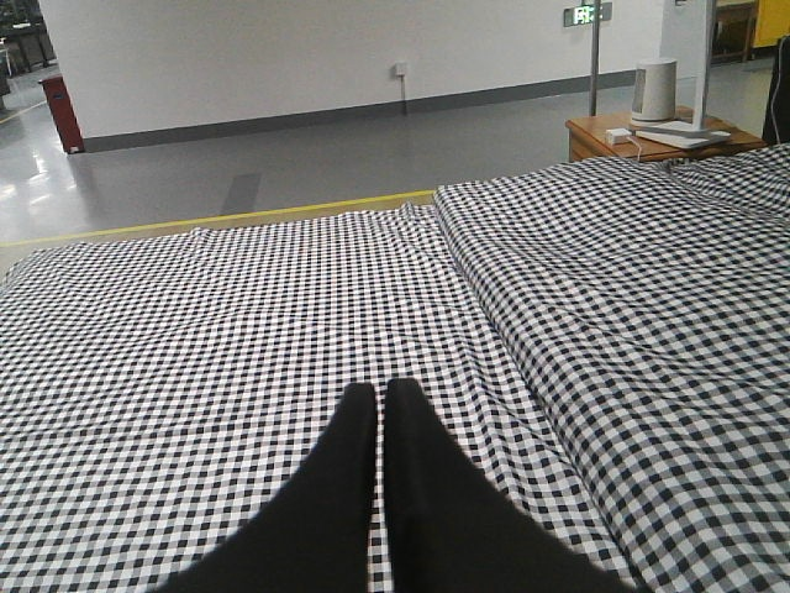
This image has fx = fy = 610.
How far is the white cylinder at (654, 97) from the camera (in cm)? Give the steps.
True size ≈ 18.1 cm
Edges: (654, 58), (654, 121)
Apparent size = 121 − 58 = 63 px
Depth = focal length × true size ÷ apparent size = 610 × 18.1 ÷ 63 = 175.3 cm
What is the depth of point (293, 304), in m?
1.098
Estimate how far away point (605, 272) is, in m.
0.939
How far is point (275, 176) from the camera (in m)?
3.541
